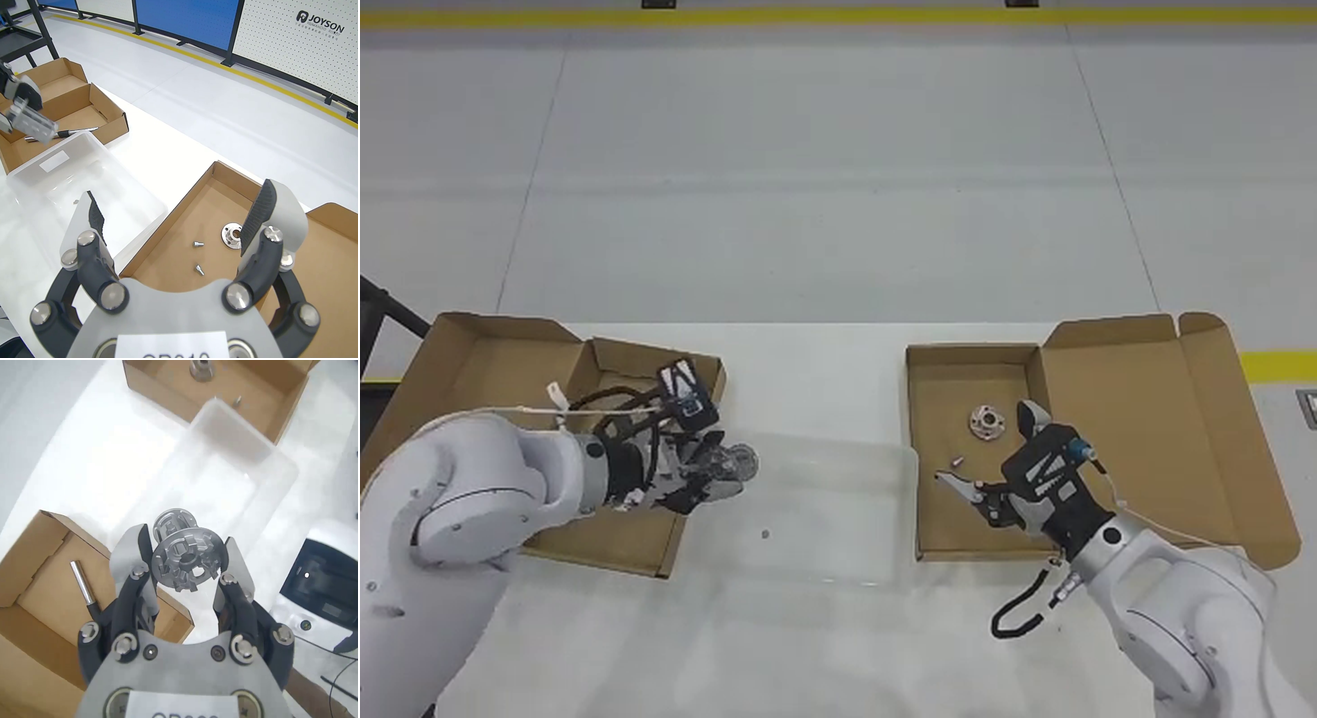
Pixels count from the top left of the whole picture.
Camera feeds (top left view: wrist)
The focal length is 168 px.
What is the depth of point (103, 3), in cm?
185.6
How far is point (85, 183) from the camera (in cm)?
41.4
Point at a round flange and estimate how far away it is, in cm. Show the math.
Position in the image: (229, 234)
Opposite edges: (230, 248), (231, 222)
Size in the image = √((231 − 230)² + (248 − 222)²) = 26 px
True size ≈ 5.2 cm
Depth = focal length × true size / size in the image = 168 × 5.2 / 26 = 33.6 cm
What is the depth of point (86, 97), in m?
0.549
